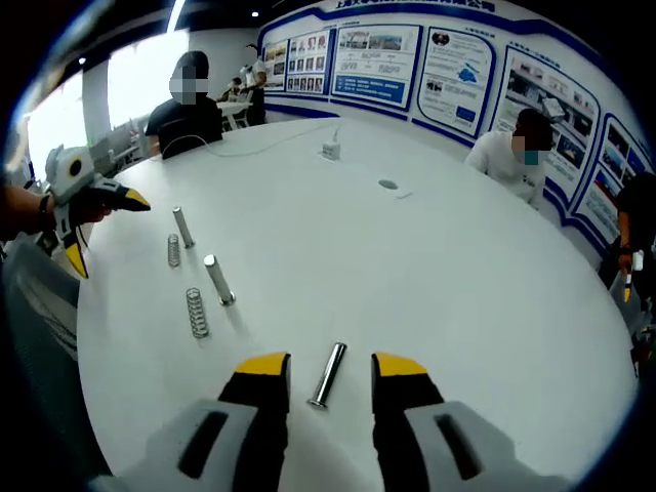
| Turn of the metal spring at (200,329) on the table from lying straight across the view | 57° |
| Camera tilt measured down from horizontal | 42° |
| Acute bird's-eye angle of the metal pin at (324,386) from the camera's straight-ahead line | 14° |
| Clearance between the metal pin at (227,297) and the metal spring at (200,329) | 2.0 centimeters |
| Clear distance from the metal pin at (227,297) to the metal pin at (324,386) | 10.6 centimeters |
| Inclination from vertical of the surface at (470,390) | 90° |
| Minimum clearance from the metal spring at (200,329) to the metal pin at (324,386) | 10.9 centimeters |
